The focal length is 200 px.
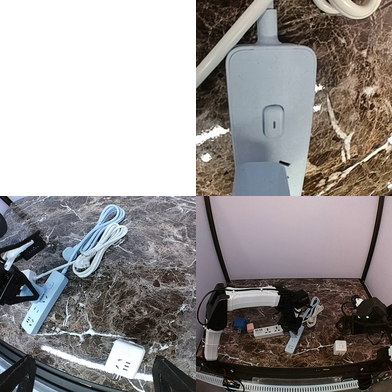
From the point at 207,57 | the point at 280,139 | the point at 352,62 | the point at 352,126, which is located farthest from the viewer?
the point at 352,126

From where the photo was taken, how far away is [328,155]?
0.522 ft

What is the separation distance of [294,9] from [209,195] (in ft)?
0.505

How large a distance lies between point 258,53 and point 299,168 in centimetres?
7.4

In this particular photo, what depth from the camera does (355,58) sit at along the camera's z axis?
0.133 meters

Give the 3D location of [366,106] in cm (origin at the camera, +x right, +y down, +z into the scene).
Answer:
(5.9, 0.7, 15.3)

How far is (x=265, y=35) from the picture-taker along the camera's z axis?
0.091 metres

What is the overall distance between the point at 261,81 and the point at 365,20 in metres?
0.089

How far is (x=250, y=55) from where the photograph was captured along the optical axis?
8.3cm

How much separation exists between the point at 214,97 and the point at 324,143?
0.299 feet

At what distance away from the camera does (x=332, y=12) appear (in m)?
0.110

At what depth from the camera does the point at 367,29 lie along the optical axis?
5.05 inches

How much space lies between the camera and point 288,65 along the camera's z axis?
90 millimetres

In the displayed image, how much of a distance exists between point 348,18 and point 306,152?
3.55 inches

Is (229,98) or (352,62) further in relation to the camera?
(352,62)

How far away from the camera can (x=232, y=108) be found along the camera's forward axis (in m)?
0.090

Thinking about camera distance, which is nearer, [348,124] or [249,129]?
[249,129]

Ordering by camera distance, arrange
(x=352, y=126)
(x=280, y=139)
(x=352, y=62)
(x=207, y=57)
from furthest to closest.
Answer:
1. (x=352, y=126)
2. (x=352, y=62)
3. (x=280, y=139)
4. (x=207, y=57)

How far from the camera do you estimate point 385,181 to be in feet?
0.693

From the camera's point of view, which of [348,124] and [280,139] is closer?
[280,139]

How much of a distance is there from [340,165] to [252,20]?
0.143 meters

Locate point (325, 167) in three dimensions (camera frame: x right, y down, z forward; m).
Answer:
(0.029, 0.060, 0.164)

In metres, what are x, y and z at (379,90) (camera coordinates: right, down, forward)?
(0.071, -0.006, 0.151)
